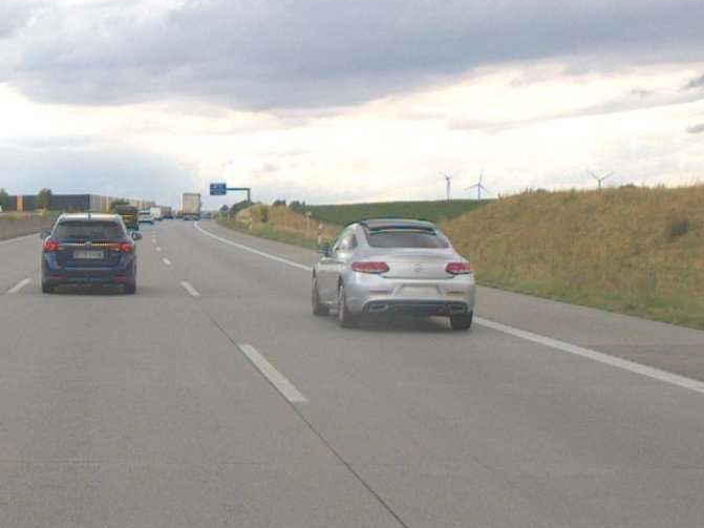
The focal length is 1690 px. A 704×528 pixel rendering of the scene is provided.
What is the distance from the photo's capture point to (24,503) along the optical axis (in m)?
8.89

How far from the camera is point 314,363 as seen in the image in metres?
17.7

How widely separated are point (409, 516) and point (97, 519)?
160 centimetres

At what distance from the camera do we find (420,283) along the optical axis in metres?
21.2

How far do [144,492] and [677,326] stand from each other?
1626 centimetres

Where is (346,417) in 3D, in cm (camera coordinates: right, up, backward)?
(-5, -110, -1301)

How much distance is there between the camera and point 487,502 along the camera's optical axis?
9.31m

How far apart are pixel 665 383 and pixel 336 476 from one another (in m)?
6.84

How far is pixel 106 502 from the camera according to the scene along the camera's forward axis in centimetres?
897

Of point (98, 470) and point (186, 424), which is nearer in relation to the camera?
point (98, 470)

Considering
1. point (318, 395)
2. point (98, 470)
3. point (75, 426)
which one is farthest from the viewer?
point (318, 395)

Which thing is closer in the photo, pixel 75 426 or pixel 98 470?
pixel 98 470

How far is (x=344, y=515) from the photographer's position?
8.75m

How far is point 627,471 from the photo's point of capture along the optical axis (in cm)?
1056

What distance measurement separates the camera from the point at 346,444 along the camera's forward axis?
1146 cm

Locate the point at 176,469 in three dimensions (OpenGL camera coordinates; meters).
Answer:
(-1.05, -1.18, -10.18)

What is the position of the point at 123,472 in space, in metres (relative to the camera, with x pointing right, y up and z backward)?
(-1.36, -1.18, -10.02)

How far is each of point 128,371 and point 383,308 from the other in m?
5.52

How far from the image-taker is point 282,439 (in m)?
11.6

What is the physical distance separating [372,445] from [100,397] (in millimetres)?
3405

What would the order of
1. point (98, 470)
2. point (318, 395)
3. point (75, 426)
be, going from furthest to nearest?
point (318, 395), point (75, 426), point (98, 470)

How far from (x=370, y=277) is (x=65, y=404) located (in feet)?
27.8
